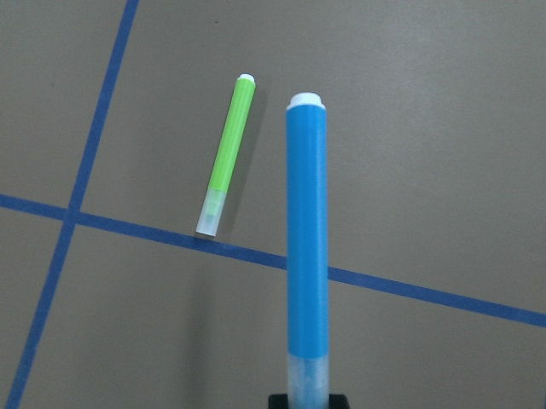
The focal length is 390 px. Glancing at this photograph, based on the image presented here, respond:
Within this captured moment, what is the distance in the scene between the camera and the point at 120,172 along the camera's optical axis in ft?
1.028

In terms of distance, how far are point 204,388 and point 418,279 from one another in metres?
0.182

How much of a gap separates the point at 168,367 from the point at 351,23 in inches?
12.32

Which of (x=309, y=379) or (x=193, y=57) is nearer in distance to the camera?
(x=309, y=379)

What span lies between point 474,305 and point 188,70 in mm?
295

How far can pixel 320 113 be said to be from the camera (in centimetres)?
13.8

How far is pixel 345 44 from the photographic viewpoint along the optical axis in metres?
0.328

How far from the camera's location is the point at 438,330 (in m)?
0.299

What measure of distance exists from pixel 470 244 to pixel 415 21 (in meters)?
0.190

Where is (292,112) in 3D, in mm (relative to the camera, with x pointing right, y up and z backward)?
(7, 32, -139)

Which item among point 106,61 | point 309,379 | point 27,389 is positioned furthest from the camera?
point 106,61

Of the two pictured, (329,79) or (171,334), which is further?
(329,79)

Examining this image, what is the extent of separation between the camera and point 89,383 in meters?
0.293

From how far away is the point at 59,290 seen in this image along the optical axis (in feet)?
0.989

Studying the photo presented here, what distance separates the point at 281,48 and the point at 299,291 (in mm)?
249

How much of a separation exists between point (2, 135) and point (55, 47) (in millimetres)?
85

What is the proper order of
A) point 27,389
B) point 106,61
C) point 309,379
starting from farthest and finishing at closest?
point 106,61
point 27,389
point 309,379

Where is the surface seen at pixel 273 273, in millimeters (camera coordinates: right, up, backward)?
(0, -54, -304)

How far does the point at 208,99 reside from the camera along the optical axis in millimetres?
322

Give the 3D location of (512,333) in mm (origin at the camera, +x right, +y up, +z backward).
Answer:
(182, -100, -299)

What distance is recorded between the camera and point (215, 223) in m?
0.300

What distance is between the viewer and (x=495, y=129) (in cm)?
31.9

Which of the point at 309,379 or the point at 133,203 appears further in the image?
the point at 133,203
